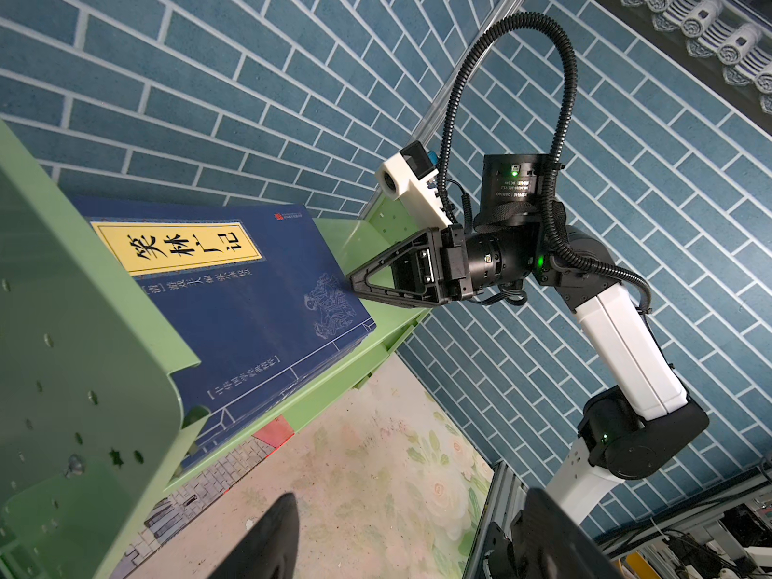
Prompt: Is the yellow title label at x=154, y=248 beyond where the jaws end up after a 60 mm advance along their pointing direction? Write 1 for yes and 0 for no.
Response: 1

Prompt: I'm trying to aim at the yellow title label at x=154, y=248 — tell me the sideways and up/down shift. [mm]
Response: 148 left, then 36 up

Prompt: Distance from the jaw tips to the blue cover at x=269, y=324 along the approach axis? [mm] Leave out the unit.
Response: 139

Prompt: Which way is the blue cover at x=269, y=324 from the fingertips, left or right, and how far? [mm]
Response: 95 left

